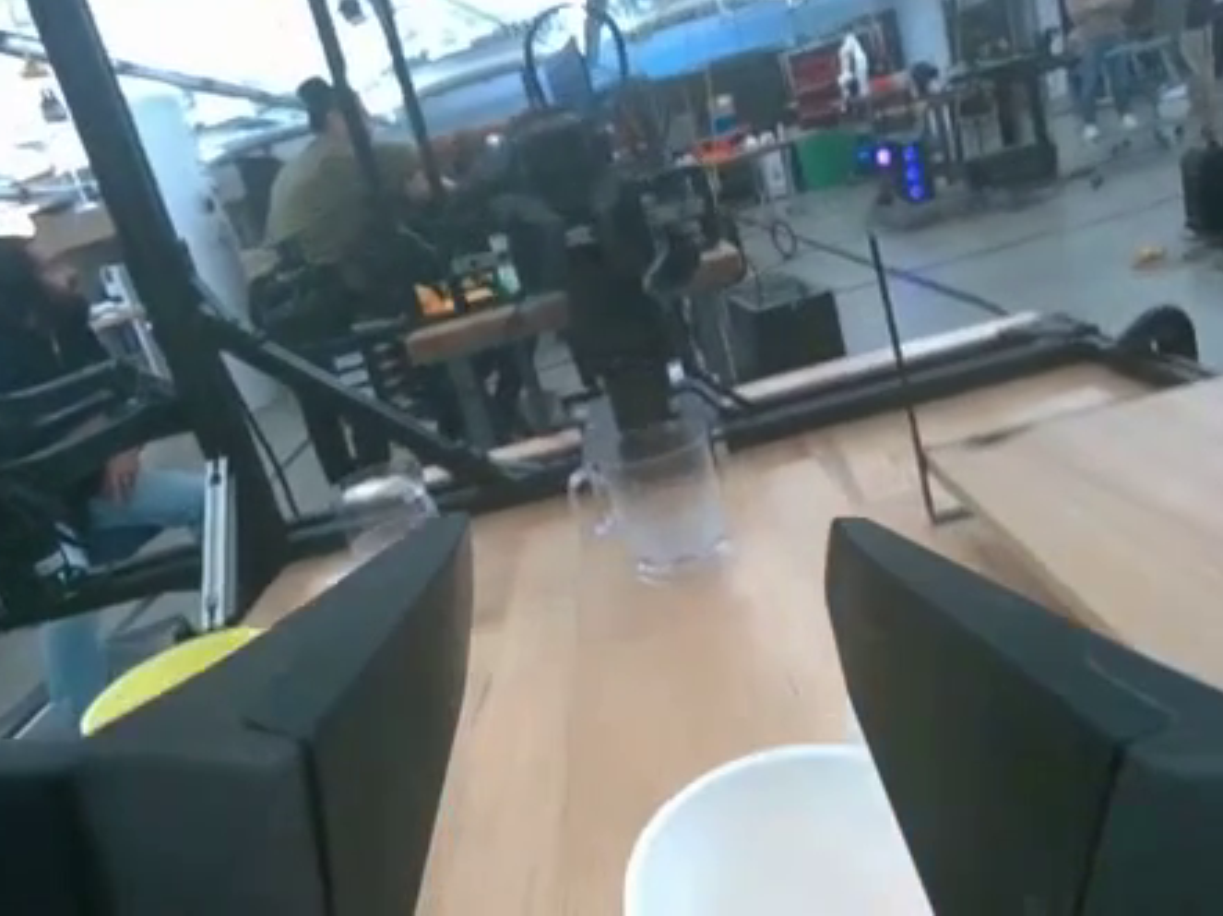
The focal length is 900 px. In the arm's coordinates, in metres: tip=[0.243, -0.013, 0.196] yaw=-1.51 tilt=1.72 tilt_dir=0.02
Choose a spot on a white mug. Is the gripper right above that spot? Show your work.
White mug: pixel (784, 834)
Spot straight below the gripper: below the image
Offset right in the image ≈ 0.012 m
Offset up in the image ≈ 0.114 m
Image right, in the arm's axes = (cos(yaw), sin(yaw)) = (cos(-1.51), sin(-1.51)) = (0.061, -0.998)
Image up, in the arm's axes = (-sin(yaw), cos(yaw)) = (0.998, 0.061)
Move = offset right × image right + offset up × image up = 0.012 × (0.061, -0.998) + 0.114 × (0.998, 0.061) = (0.115, -0.005) m
Target = tip + move = (0.243, -0.013) + (0.115, -0.005) = (0.358, -0.018) m
Length of the move = √(0.115² + (-0.005)²) = 0.115 m
Lined up (within 0.02 m)? 0.115 ≥ 0.02, so no
